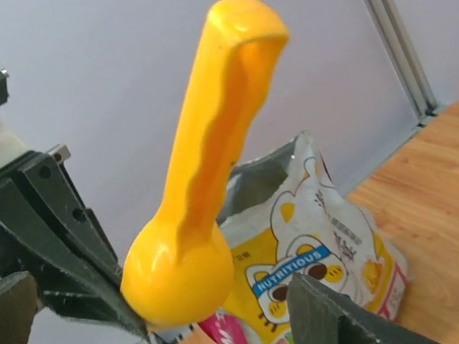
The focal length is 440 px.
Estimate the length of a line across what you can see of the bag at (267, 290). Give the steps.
Actual size ≈ 25.9 cm
Opposite edges: (213, 339), (362, 208)
Size in pixels = √((362 − 213)² + (339 − 208)²) = 198 px
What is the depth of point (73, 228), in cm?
26.1
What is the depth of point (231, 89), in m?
0.139
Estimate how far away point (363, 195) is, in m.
0.808
